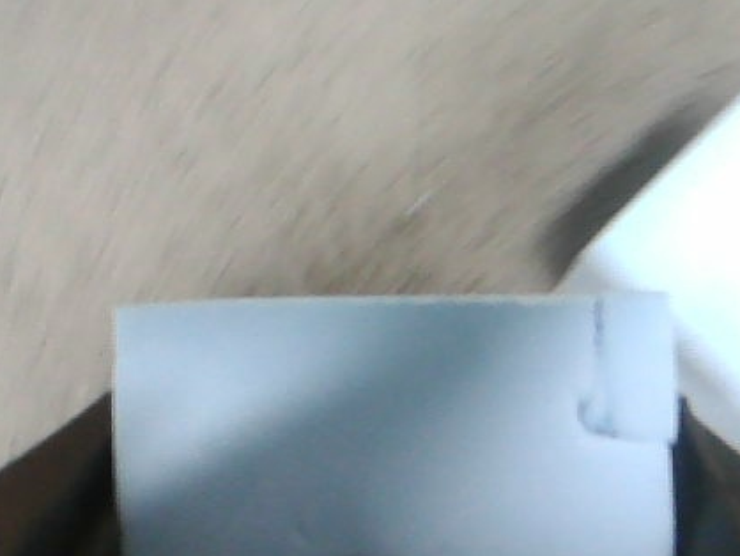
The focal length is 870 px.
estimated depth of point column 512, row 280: 245 mm.
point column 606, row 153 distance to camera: 249 mm.
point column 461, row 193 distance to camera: 251 mm.
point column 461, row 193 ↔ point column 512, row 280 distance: 29 mm.
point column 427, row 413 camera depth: 90 mm.
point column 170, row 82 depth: 265 mm.
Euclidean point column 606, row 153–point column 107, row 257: 148 mm.
